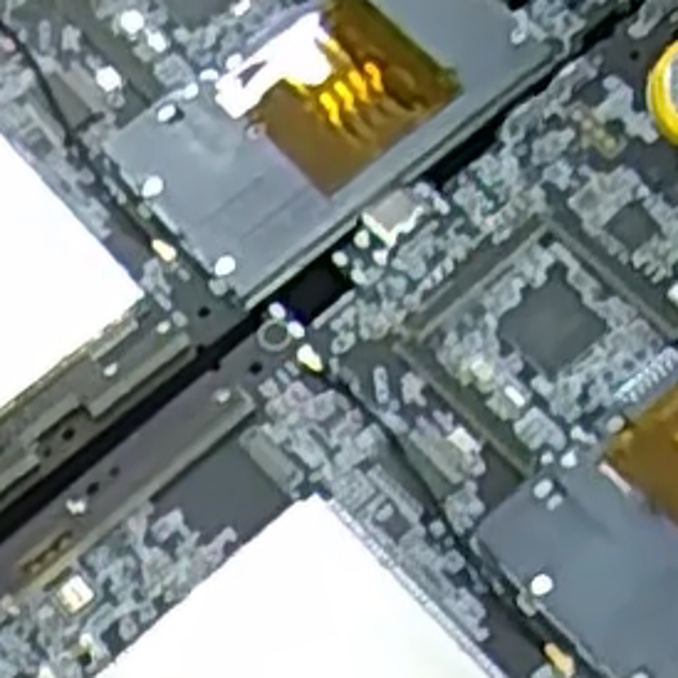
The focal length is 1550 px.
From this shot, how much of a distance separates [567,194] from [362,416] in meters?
0.041

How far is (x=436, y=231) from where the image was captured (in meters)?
0.211

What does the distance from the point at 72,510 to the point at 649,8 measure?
10.5 cm

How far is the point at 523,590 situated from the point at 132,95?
89mm

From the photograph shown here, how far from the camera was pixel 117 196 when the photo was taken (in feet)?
0.709

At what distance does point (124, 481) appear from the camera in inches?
7.90

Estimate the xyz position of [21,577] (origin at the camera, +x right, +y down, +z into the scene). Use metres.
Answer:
(-0.040, 0.030, 0.195)

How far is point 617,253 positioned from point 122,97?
0.239 feet

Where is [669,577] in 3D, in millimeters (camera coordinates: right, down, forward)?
(39, 28, 186)

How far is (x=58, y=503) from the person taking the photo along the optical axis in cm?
19.9

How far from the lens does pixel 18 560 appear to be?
196 mm

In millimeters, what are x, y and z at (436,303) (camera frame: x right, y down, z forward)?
(13, -5, 206)

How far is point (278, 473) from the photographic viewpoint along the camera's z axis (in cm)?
19.9

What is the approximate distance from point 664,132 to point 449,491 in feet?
0.190

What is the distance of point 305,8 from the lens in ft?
0.729

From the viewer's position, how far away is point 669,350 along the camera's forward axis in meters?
0.200

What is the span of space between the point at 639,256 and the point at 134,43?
3.08 inches

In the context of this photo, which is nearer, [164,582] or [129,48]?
[164,582]

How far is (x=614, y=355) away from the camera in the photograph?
20.2 centimetres
